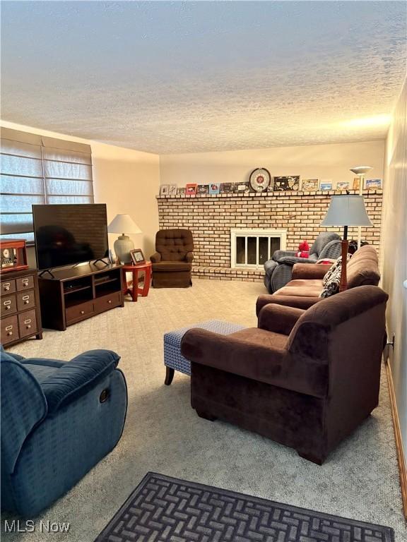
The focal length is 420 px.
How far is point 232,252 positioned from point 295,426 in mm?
5318

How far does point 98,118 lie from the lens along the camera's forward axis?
13.9ft

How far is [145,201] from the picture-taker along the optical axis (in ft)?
23.8

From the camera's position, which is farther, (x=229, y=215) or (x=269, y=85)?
(x=229, y=215)

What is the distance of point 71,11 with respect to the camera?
191 centimetres

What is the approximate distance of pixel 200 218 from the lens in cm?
749

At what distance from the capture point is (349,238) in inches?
264

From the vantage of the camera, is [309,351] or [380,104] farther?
[380,104]

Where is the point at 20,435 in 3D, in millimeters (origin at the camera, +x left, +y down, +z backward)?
(729, 659, -1678)

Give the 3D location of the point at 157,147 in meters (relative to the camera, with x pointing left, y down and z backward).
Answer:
(0.72, -1.92, -6.55)

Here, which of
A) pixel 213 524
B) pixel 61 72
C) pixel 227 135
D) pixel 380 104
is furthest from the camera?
pixel 227 135

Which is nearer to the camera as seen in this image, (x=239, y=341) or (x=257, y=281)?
(x=239, y=341)

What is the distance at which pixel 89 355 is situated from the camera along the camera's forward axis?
2.15 meters

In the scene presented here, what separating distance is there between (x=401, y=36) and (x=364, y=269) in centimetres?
136

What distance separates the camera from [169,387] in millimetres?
3129

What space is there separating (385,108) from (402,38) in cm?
187

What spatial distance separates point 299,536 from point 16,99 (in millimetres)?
3614

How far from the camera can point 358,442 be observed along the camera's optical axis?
2.37 m

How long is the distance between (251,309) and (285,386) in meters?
3.11

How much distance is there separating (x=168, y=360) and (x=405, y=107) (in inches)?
96.4

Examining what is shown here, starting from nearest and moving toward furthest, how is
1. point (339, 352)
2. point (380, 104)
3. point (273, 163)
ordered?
point (339, 352) < point (380, 104) < point (273, 163)

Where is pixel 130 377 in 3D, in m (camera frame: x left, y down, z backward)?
(0.58, 0.84, -3.32)

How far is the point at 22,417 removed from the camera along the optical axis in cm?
168
